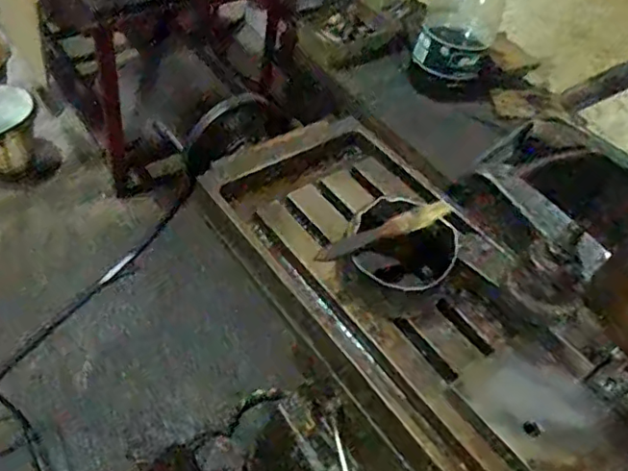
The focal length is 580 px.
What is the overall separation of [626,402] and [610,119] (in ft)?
4.886

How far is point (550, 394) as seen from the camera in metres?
0.535

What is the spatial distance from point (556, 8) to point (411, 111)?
0.593 m

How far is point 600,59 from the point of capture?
168.2 centimetres

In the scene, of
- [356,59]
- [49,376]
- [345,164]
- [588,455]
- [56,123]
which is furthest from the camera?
[56,123]

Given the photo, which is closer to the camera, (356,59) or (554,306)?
(554,306)

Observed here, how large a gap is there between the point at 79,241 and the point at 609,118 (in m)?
1.604

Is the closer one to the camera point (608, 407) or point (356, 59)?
point (608, 407)

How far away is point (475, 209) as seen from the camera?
2.378ft

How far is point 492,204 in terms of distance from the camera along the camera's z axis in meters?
0.719

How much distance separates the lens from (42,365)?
126.6 centimetres

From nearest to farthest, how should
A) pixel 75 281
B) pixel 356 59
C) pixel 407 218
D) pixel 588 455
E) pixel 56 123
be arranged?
pixel 588 455 → pixel 407 218 → pixel 75 281 → pixel 356 59 → pixel 56 123

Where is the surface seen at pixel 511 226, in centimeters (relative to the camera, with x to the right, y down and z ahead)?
(22.3, -1.1, 71.3)

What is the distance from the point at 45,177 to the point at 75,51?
0.389 metres

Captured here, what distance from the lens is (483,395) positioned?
52.2cm

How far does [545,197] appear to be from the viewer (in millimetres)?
747

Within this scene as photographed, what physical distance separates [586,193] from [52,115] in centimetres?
177.6

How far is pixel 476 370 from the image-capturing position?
542mm

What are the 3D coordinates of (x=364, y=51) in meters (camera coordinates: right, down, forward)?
(0.136, -0.521, 1.661)

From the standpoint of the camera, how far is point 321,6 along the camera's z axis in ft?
7.282

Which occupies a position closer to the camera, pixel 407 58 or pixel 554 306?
pixel 554 306

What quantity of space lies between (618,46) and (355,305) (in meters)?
1.422

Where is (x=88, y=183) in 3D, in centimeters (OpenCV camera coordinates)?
(-68.5, -16.0, 166.9)
